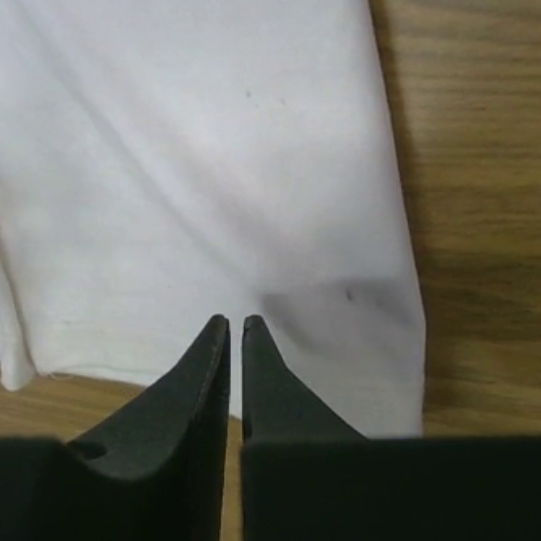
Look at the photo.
How far to the side of the end effector does the white cloth at <78, 78> lie? A rough figure will do.
=> About 4cm left, I think.
The white cloth at <78, 78> is how far from the camera? A rough figure will do.
=> The white cloth at <78, 78> sits about 17cm away.
